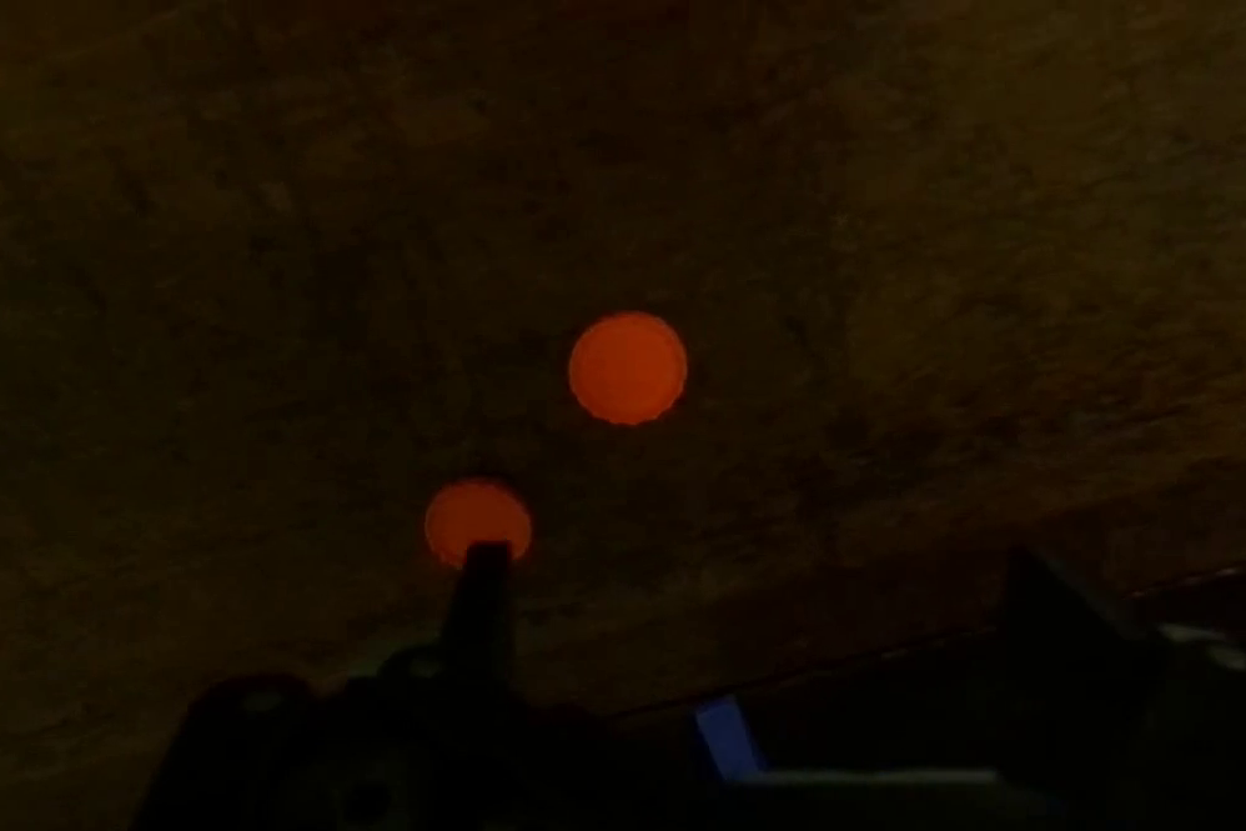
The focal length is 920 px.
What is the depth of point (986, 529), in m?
0.274
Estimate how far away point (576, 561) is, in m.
0.282
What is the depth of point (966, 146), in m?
0.216
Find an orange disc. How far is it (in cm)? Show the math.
Position in the image: (628, 358)
Edges: (569, 368), (687, 368)
Size in the image = 687 - 569 = 118 px
Actual size ~ 3.1 cm
Depth = focal length * actual size / size in the image = 920 * 3.1 / 118 = 24.2 cm
